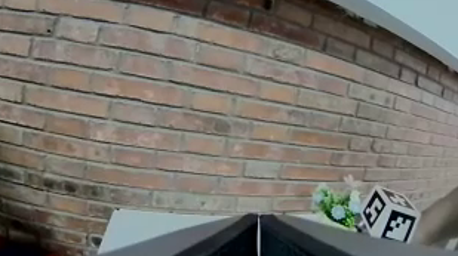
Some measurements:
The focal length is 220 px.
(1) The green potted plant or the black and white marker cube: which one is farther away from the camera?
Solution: The green potted plant.
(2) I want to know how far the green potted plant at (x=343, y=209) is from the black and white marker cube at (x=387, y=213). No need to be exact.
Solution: Approximately 28 cm.
